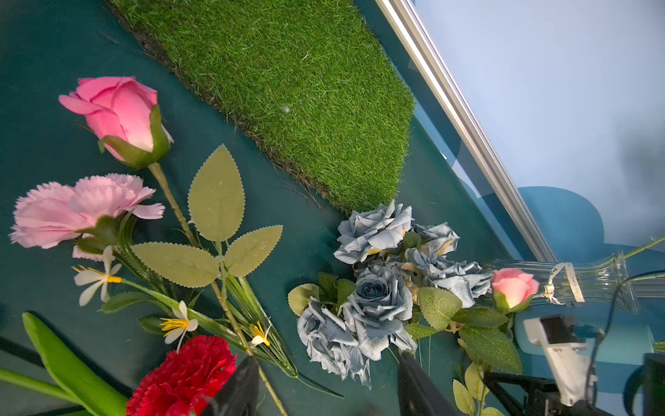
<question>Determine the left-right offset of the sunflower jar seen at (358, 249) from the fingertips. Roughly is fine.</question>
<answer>not in this picture</answer>
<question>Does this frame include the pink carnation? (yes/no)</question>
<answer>yes</answer>
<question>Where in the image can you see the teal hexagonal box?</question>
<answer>not visible</answer>
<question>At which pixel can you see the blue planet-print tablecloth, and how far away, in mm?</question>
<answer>not in the image</answer>
